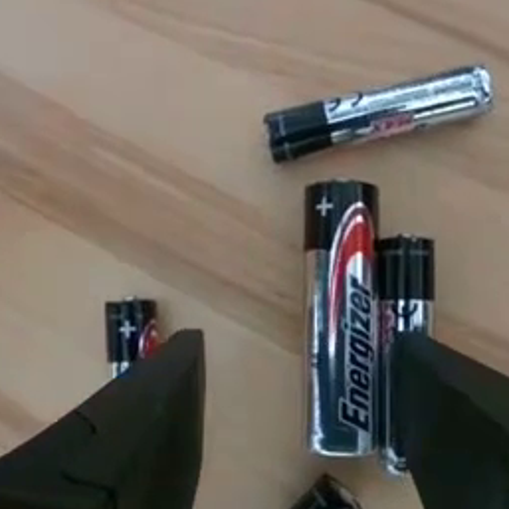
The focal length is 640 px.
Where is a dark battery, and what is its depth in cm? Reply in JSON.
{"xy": [131, 311], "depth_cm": 12.8}
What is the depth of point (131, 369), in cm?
8.6
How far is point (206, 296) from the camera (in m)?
0.13
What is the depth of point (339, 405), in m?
0.11
